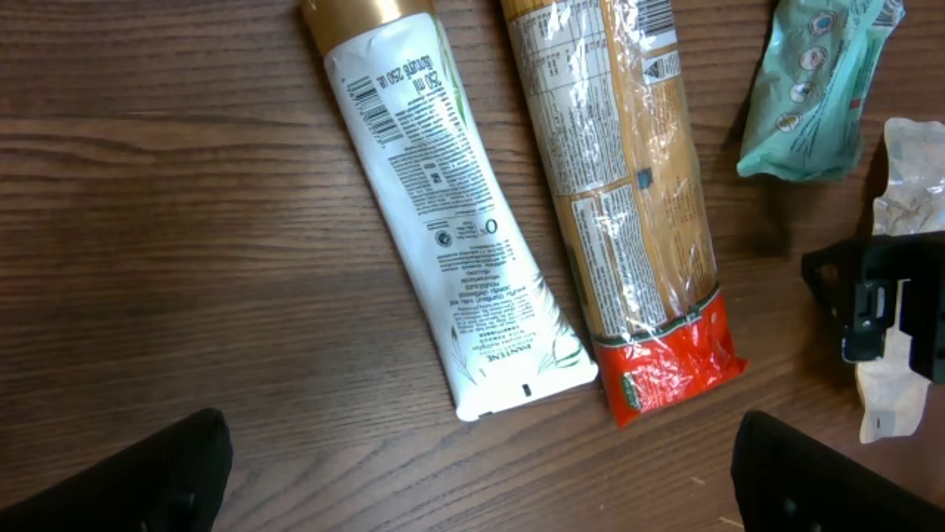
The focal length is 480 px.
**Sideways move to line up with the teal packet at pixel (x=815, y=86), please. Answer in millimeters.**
190 right

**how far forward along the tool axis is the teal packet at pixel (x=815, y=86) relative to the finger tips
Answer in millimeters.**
211

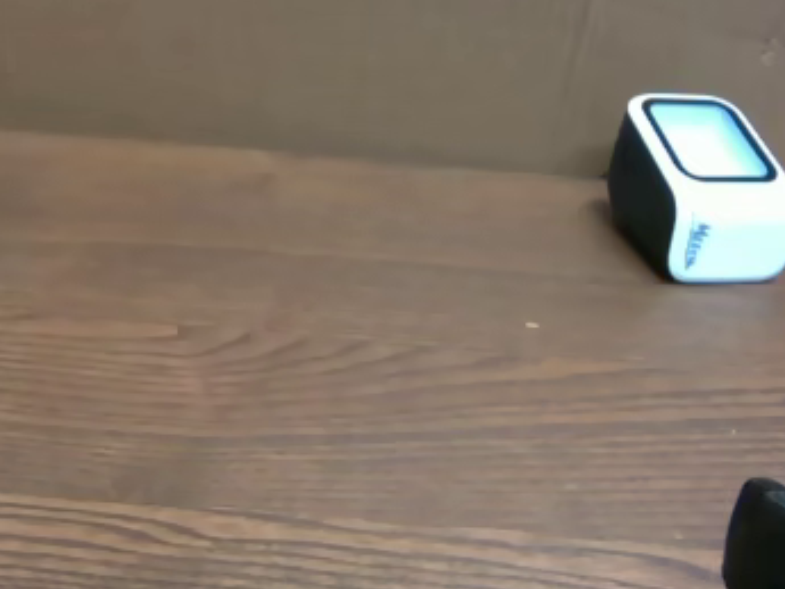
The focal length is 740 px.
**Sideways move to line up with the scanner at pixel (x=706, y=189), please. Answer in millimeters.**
241 right

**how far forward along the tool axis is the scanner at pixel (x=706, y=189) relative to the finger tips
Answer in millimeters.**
367

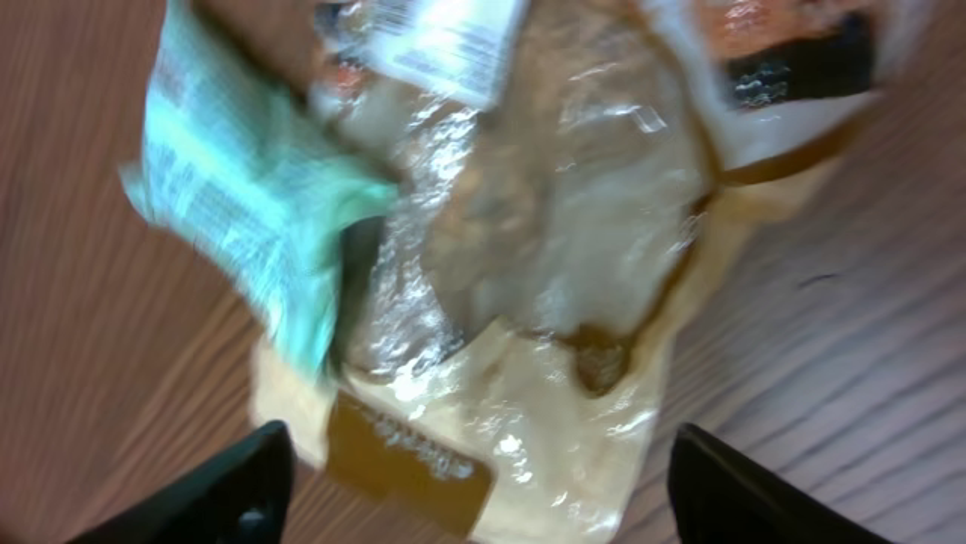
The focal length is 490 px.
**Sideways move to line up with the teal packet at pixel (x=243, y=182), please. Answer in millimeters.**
82 left

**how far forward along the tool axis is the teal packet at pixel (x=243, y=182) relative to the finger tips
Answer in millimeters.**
93

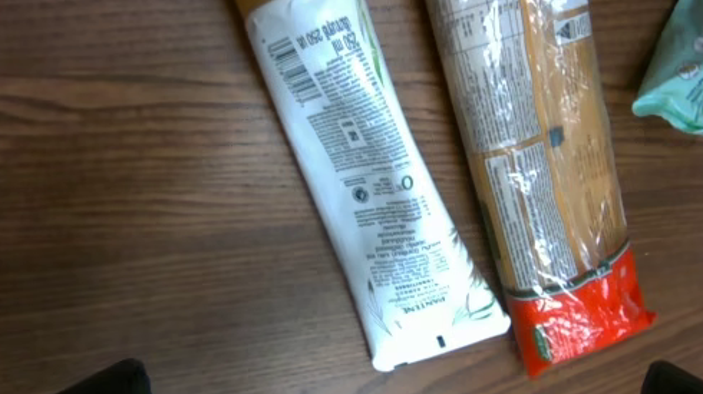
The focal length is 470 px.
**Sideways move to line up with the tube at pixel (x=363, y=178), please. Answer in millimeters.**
10 left

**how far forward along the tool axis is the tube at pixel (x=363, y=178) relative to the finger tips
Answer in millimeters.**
122

